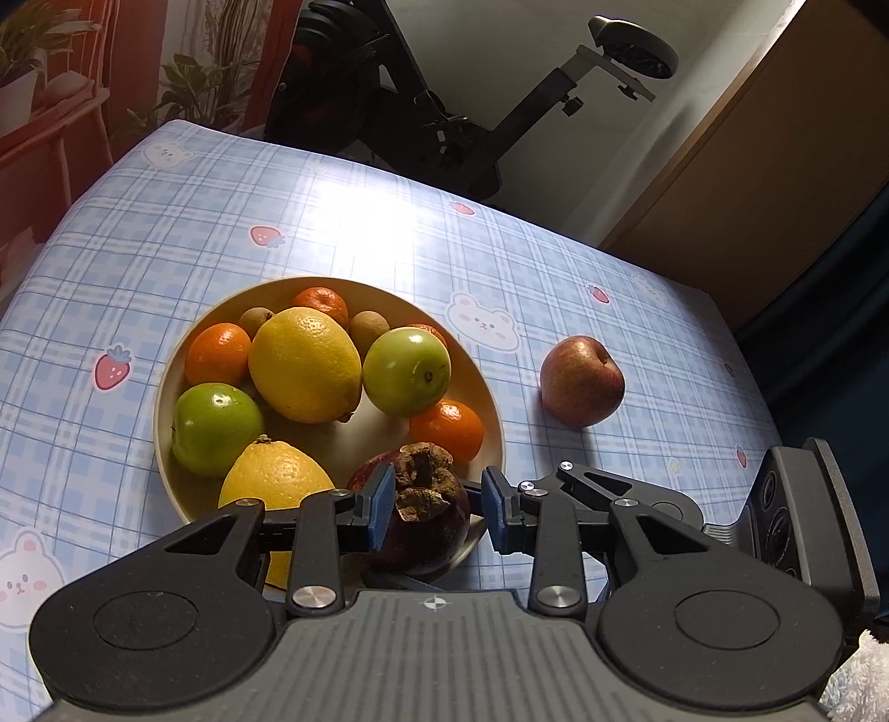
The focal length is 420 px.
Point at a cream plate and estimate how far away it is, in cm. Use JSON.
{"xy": [161, 400], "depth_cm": 17.4}
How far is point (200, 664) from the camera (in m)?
0.041
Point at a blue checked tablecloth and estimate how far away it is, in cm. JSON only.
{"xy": [334, 222], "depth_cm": 33.0}
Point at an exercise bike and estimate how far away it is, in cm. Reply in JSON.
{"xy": [445, 128], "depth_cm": 72.2}
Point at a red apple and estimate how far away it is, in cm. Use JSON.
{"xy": [581, 381], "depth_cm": 27.0}
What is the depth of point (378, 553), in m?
0.153
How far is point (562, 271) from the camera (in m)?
0.434
